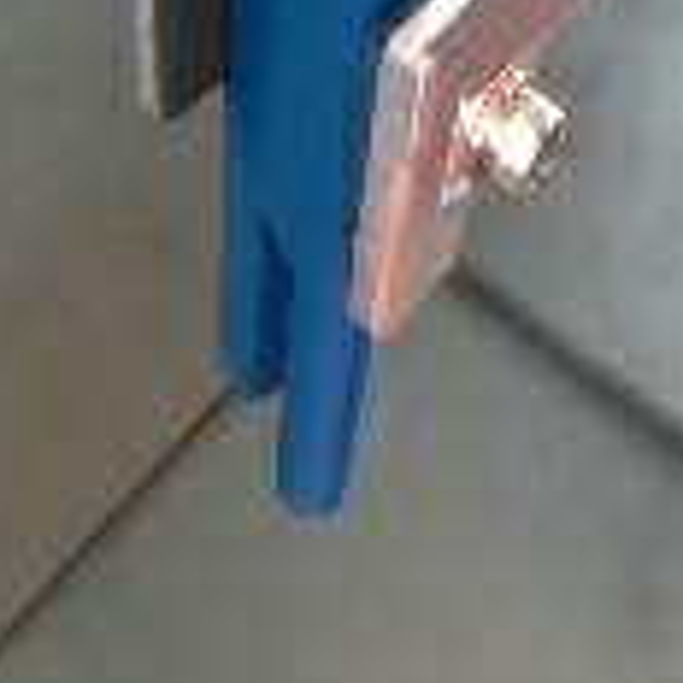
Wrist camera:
What distance is pixel 391,238 from the camera at? I need it in cm. Round it.

13

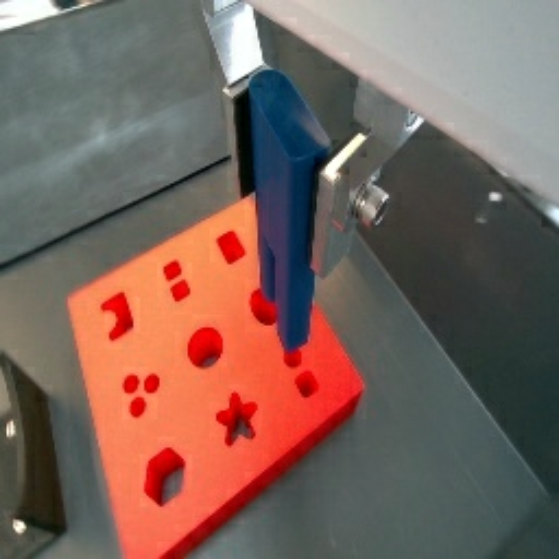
What distance is pixel 60,162 from the camera at? I need it in cm. Round it.

47

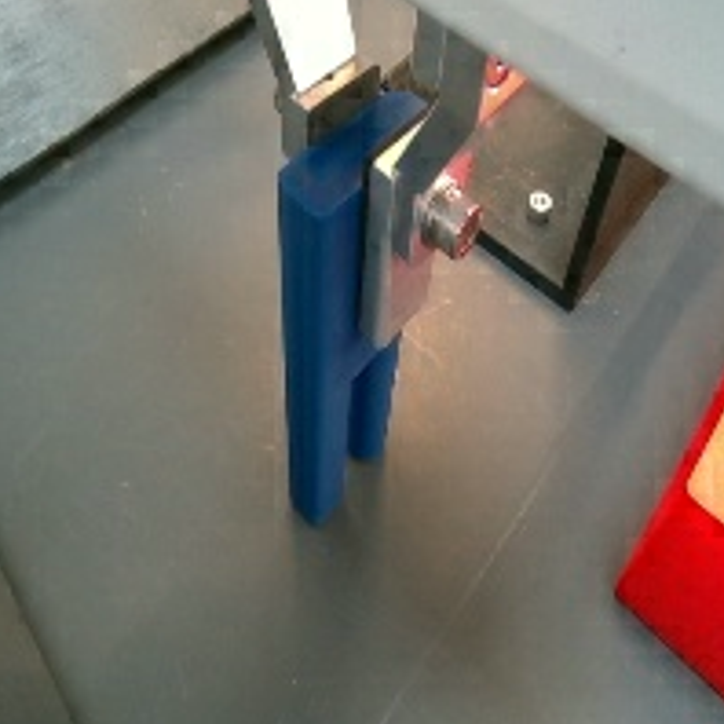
What distance is pixel 341,623 from the camera at? I need it in cm. Round it.

18

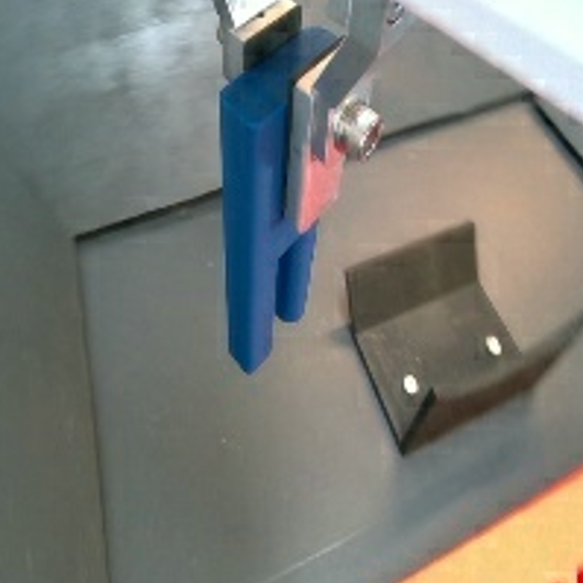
What distance is pixel 77,174 from the camera at? I need it in cm. Round it.

39

